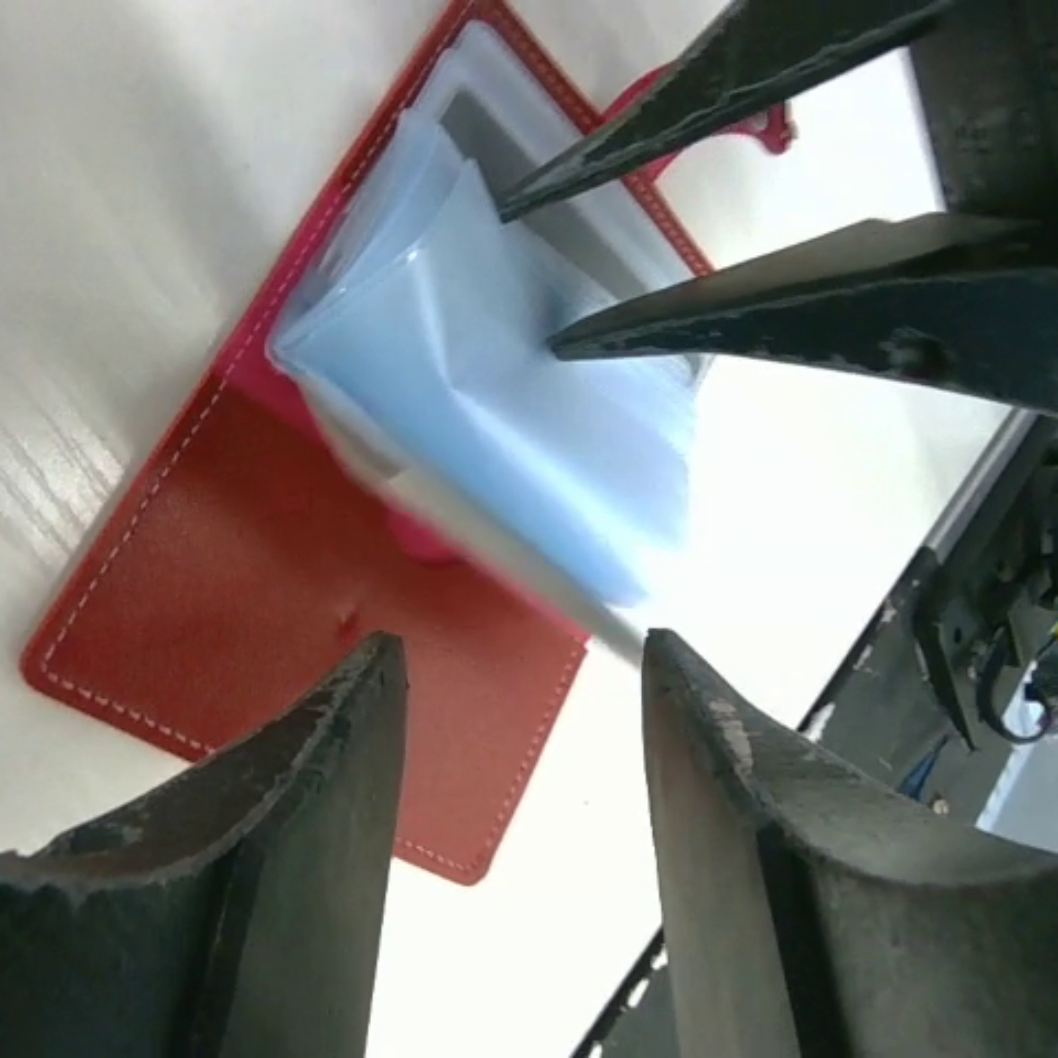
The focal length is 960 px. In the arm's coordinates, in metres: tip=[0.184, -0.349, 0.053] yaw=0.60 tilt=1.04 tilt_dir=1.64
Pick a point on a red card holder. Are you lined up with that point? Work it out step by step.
Red card holder: pixel (247, 567)
Where the gripper would land, going straight down: (366, 621)
Gap right in the image ≈ -0.025 m
Gap up in the image ≈ 0.012 m
Image right, in the arm's axes = (cos(yaw), sin(yaw)) = (cos(0.60), sin(0.60)) = (0.825, 0.565)
Image up, in the arm's axes = (-sin(yaw), cos(yaw)) = (-0.565, 0.825)
Move = gap right × image right + gap up × image up = -0.025 × (0.825, 0.565) + 0.012 × (-0.565, 0.825) = (-0.027, -0.004) m
New position = tip + move = (0.184, -0.349) + (-0.027, -0.004) = (0.157, -0.353) m
Length of the move = √((-0.027)² + (-0.004)²) = 0.027 m
Lined up (within 0.02 m)? 0.027 ≥ 0.02, so no
